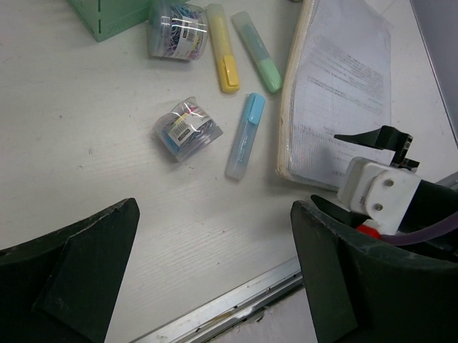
Ranking the objects by how close they appear to the image's bottom edge, closest first, does the blue highlighter at (237, 163) rank above the yellow highlighter at (225, 58)?
yes
In top-left-origin pixel coordinates, would checking whether the y of the blue highlighter at (237, 163) is below the y of the yellow highlighter at (225, 58) numerically return true?
no
